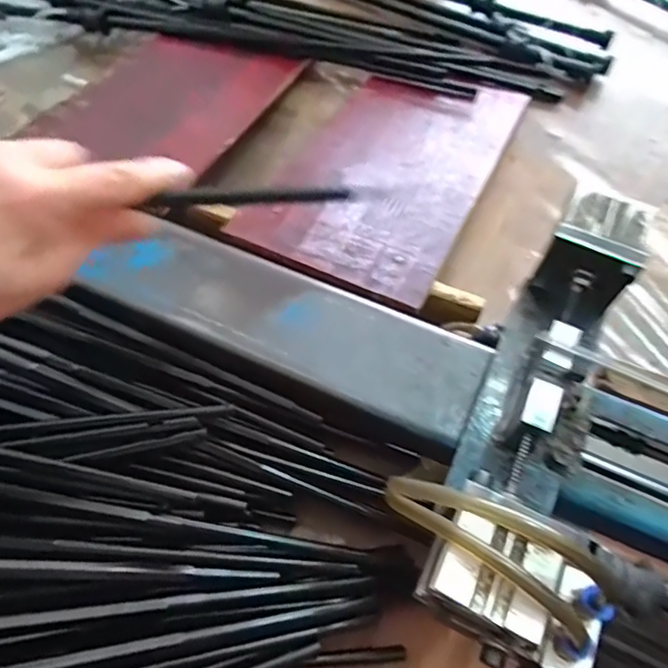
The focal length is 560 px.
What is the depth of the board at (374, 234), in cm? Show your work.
Opposite edges: (490, 89), (380, 297)
Physical span ≈ 22.1 cm
Apparent span = √((490 - 380)² + (297 - 89)²) = 235 px
Distance from the camera = focal length · physical span / apparent span = 560 · 22.1 / 235 = 52.7 cm
